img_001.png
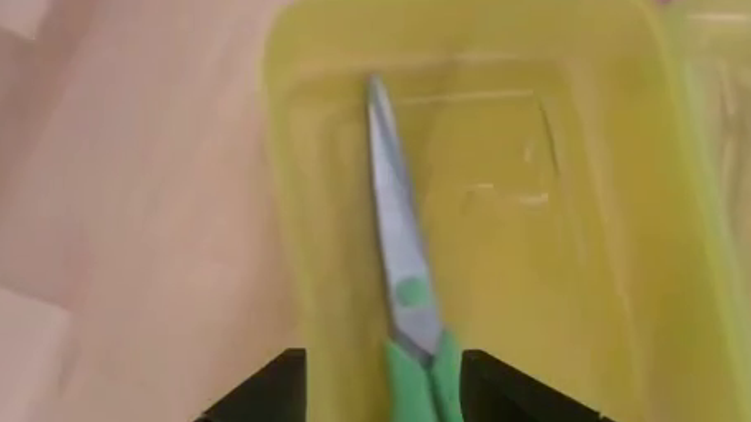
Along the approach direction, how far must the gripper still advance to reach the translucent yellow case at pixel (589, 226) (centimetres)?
10.3 cm
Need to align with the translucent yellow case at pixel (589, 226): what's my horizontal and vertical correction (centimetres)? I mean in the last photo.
Right: 8.5 cm, up: 0.3 cm
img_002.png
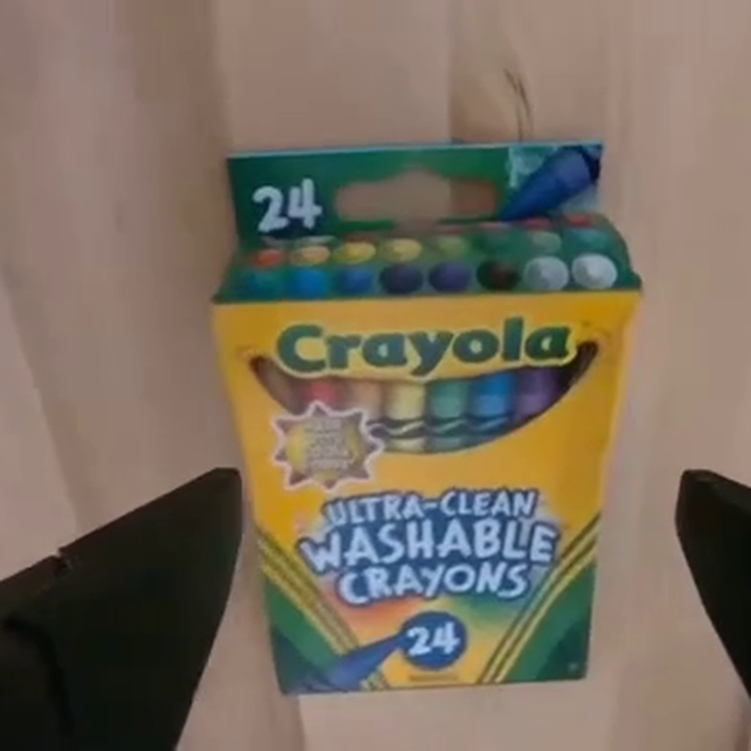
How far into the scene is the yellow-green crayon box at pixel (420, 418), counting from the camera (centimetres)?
10.7 cm
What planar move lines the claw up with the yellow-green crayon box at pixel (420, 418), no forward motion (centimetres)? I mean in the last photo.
Left: 0.8 cm, up: 1.2 cm
